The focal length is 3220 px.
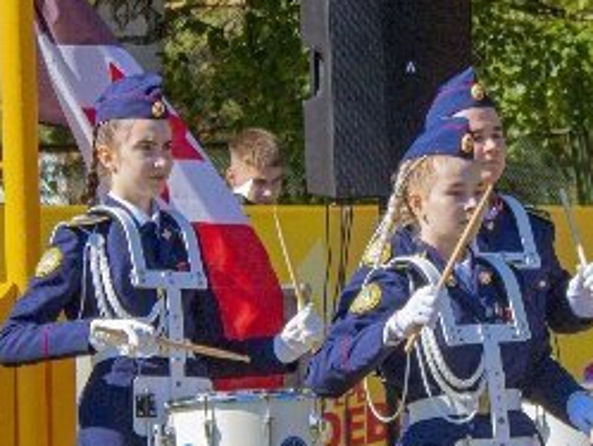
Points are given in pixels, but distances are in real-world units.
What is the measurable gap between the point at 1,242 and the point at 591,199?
14.8 metres

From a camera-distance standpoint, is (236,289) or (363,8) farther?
(363,8)

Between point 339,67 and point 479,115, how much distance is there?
2.92 meters

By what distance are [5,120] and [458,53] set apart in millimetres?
2959

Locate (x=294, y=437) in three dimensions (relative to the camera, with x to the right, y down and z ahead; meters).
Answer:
(-0.01, 0.58, 8.77)

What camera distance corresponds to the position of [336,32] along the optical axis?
11804 millimetres

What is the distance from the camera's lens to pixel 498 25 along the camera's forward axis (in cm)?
2353

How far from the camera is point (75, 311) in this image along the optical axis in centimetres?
919

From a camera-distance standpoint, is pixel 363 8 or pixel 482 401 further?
pixel 363 8

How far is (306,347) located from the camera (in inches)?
349

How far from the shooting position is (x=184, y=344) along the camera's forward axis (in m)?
8.92

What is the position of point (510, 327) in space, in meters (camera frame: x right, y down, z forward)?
(0.59, 0.29, 8.78)

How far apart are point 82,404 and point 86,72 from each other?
2463mm

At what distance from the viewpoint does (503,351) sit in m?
8.75

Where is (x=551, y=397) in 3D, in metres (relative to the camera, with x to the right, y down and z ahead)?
(0.71, 0.48, 8.92)

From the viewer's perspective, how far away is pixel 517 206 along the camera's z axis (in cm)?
908

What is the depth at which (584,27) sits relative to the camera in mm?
27219

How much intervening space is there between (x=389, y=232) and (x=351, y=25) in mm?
2911

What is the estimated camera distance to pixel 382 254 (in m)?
8.90

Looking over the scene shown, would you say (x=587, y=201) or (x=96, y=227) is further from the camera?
(x=587, y=201)

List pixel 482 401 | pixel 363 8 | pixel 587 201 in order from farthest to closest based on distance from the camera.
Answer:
pixel 587 201
pixel 363 8
pixel 482 401

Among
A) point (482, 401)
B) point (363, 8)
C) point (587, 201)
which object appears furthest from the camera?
point (587, 201)

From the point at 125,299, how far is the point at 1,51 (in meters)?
0.84
